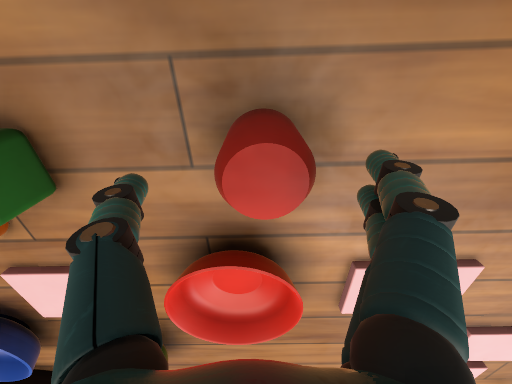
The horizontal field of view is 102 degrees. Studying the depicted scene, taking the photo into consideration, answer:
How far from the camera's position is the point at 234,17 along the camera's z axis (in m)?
0.12

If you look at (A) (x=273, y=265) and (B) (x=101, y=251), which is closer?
(B) (x=101, y=251)

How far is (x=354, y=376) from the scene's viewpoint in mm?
33

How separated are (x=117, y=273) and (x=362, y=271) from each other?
0.24 m

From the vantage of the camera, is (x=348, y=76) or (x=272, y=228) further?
(x=272, y=228)

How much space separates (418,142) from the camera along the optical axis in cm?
16.4

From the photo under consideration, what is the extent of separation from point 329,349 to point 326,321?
0.09 metres

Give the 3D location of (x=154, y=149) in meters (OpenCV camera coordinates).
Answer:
(-0.083, -0.035, 0.168)

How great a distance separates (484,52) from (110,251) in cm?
23.4

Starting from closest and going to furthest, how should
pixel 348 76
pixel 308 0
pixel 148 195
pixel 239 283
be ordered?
pixel 308 0 → pixel 348 76 → pixel 148 195 → pixel 239 283

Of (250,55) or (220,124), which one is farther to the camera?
(220,124)

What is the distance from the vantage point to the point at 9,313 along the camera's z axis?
0.970ft

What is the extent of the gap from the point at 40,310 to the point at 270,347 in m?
0.33

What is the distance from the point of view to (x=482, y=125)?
0.16m

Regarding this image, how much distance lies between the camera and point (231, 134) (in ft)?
0.39

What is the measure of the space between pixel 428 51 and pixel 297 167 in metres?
0.12

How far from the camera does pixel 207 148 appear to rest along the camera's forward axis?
16.7 centimetres

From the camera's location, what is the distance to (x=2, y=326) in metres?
0.27

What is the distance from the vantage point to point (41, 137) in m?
0.16

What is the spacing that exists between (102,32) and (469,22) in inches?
8.89

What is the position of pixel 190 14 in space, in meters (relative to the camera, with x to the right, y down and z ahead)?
(-0.039, -0.107, 0.124)

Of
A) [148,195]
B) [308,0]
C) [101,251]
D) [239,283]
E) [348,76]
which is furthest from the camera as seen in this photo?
[239,283]

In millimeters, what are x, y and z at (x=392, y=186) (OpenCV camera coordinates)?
(56, -2, 85)
